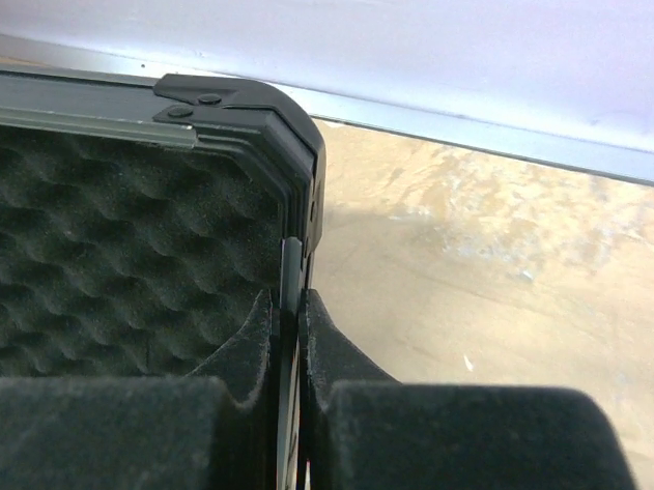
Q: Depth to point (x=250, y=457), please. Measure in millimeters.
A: 55 mm.
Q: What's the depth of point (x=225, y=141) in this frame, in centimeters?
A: 11.2 cm.
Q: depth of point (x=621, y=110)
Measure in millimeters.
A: 294 mm.
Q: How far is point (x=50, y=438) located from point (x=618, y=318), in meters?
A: 0.329 m.
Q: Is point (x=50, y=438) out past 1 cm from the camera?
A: Yes.
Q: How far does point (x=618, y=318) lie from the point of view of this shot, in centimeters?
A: 29.0 cm.
